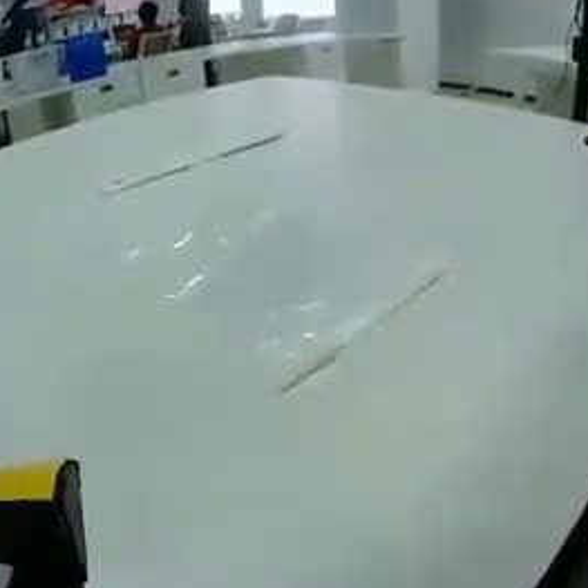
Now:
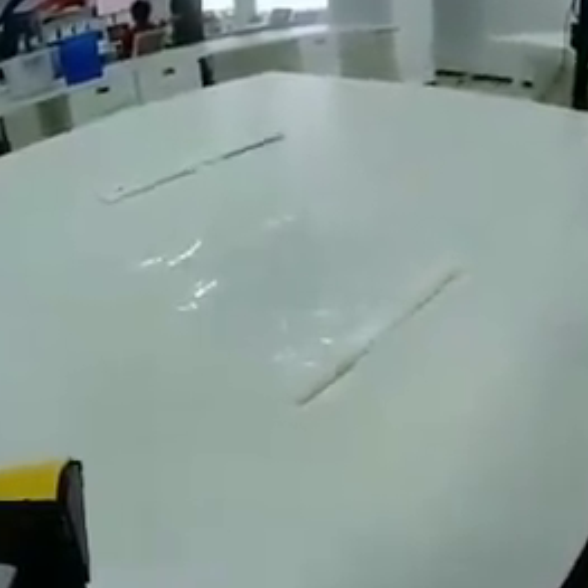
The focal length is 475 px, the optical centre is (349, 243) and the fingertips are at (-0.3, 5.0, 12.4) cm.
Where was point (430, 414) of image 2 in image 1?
[413, 409]
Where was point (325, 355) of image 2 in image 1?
[307, 346]
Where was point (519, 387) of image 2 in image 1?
[505, 385]
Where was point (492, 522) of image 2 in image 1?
[474, 518]
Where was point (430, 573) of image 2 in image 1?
[411, 568]
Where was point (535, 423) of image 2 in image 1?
[520, 421]
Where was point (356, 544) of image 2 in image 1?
[336, 537]
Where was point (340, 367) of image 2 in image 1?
[323, 359]
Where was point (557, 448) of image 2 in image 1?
[542, 446]
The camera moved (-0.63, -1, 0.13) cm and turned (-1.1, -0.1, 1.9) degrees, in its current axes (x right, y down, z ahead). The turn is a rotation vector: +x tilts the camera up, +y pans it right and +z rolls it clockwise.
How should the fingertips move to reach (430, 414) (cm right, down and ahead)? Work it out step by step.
In image 1: (413, 409)
Lens distortion: too large to triangulate
Estimated depth ≈ 24.5 cm
Right of the camera ≈ 4.4 cm
Down from the camera ≈ 9.4 cm
Offset = (right, down, depth) - fingertips = (4.4, 9.4, 24.5) - (-0.3, 5.0, 12.4) = (4.7, 4.4, 12.1) cm
Between the fingers? no
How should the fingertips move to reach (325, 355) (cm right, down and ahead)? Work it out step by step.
In image 1: (307, 346)
Lens distortion: small
Without the rotation = (307, 346) rotated by (1.1, 0.1, -1.9) degrees = (311, 338)
Disparity in y = 338 - 355 = -17 px
Pixels from centre = 338 - 243 = 95 px
Depth = (focal length × move down - pixels from centre × move ahead) / disparity = (475 × (-1) - 95 × 0.13) / (-17) = (-475 - 12.35) / (-17) = -487.35 / (-17) = 28.7 cm
Right of the camera ≈ -1.5 cm
Down from the camera ≈ 6.9 cm
Offset = (right, down, depth) - fingertips = (-1.5, 6.9, 28.7) - (-0.3, 5.0, 12.4) = (-1.2, 1.9, 16.3) cm
Between the fingers? no
